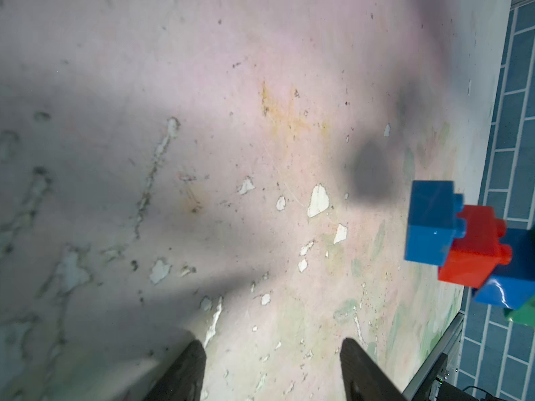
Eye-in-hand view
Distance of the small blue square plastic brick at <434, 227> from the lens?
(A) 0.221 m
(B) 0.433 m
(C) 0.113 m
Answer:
(C)
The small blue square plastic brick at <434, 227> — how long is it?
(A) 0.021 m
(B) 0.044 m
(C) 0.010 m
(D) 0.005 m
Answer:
(B)
